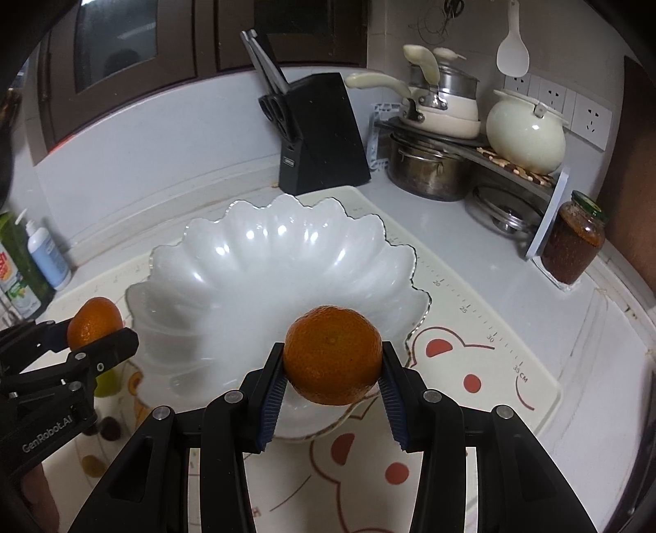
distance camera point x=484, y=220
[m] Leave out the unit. 0.425
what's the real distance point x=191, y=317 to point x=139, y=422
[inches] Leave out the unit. 5.2
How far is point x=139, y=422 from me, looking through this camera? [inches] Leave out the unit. 6.6
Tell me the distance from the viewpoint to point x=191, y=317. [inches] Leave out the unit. 9.7
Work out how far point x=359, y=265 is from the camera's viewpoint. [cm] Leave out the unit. 28.0
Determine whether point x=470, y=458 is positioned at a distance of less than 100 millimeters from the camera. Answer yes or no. no
